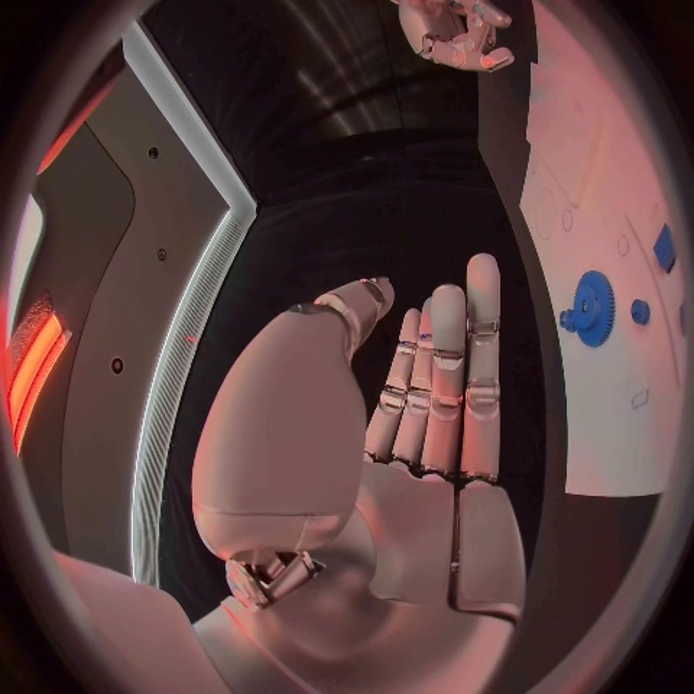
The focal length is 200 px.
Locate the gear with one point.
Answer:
[590,308]

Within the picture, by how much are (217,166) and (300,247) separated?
135.7 centimetres

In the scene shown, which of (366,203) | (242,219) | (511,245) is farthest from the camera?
(242,219)

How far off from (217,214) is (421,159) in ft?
5.479

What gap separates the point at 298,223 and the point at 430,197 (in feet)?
2.609

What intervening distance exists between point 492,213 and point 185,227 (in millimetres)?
2052

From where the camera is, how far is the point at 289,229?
1161 millimetres

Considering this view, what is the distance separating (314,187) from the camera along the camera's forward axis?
4.003 ft

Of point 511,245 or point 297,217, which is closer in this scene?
point 511,245

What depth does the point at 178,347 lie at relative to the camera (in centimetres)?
110.6

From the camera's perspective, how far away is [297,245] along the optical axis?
1.065 metres

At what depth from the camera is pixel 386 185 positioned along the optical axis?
0.945 m

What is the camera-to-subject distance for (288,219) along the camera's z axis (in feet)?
3.986

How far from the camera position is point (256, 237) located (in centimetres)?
132.5

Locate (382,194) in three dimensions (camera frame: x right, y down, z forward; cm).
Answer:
(17.6, -67.0, 93.6)

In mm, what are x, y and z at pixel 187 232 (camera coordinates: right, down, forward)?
(-1320, -758, 1161)

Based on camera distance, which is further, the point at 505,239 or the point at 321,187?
the point at 321,187

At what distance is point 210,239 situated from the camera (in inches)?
52.52
